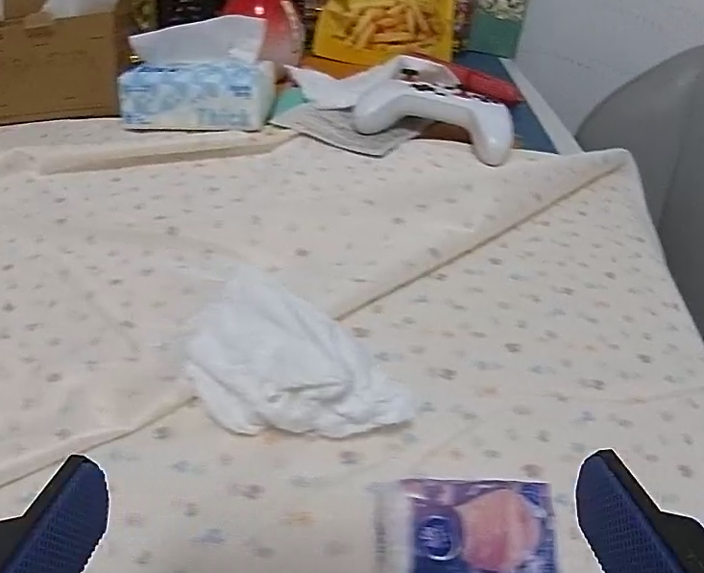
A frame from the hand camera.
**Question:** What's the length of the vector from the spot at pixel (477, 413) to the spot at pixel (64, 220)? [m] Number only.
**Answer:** 0.315

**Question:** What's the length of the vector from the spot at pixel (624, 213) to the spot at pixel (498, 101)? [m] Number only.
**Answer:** 0.246

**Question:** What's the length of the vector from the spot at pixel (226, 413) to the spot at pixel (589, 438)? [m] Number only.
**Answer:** 0.185

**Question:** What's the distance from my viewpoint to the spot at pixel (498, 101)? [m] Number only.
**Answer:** 0.668

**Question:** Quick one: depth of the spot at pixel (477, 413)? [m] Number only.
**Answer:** 0.294

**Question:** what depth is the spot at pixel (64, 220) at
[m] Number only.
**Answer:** 0.397

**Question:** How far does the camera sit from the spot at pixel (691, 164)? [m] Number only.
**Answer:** 0.589

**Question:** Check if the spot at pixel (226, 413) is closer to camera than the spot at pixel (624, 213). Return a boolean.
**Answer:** True

